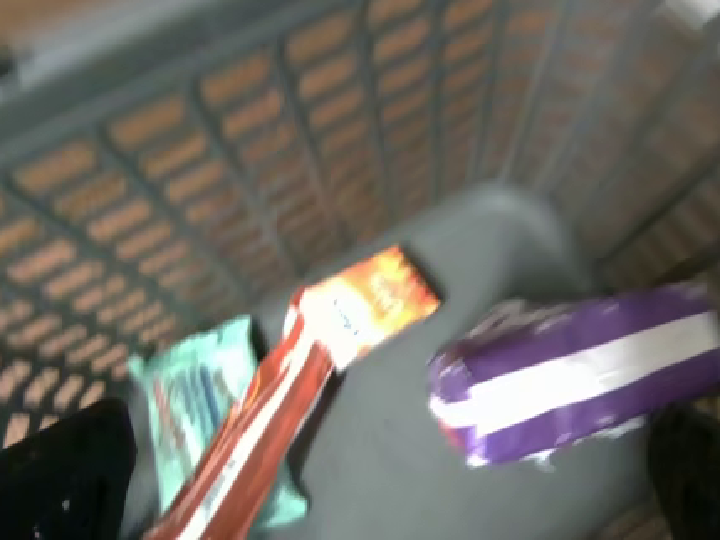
If the pale green pouch @ 195,378 were knocked straight sideways toward the closer of the photo's left and right edges, which edge would it head for, left or right? Answer: Left.
If something struck the grey plastic basket @ 91,205 on its right as seen in the photo, would the grey plastic basket @ 91,205 move toward the edge or the middle of the frame? Answer: The edge.
Would the grey plastic basket @ 91,205 sit on the left once the photo is rotated through 180 degrees? Answer: No.
